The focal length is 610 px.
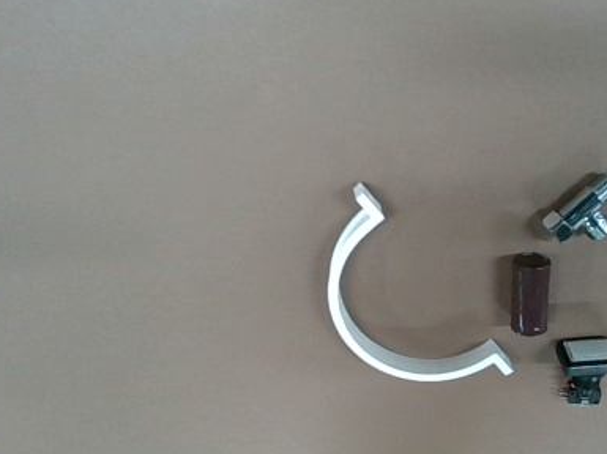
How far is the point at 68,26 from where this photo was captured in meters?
0.442

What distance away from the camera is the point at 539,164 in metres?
0.440

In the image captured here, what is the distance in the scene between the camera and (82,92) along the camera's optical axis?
45.6 centimetres

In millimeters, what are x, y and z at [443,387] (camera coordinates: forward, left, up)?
(515, -122, -140)

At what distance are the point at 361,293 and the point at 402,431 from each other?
0.476 ft

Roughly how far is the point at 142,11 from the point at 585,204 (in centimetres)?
33.3

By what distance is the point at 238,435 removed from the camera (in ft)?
1.811

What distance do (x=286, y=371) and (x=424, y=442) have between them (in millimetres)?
146

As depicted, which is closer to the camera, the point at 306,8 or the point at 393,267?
the point at 306,8

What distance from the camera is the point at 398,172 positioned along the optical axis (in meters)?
0.453

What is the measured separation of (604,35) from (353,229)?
0.220m

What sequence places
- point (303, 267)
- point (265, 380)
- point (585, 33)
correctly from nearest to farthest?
point (585, 33) → point (303, 267) → point (265, 380)

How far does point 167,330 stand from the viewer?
518mm

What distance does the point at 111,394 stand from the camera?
547 millimetres

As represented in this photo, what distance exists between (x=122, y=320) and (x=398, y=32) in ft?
1.026

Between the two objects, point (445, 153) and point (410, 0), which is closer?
point (410, 0)

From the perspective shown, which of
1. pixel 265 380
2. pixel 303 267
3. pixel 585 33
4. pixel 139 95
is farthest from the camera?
pixel 265 380

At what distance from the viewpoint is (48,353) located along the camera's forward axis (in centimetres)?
53.6

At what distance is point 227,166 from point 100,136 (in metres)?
0.091

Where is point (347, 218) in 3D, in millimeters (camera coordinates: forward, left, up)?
(469, -34, 6)

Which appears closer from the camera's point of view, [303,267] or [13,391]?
[303,267]

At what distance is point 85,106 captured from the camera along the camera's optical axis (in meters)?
0.459

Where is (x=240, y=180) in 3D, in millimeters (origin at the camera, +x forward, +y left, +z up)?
(467, 45, 33)
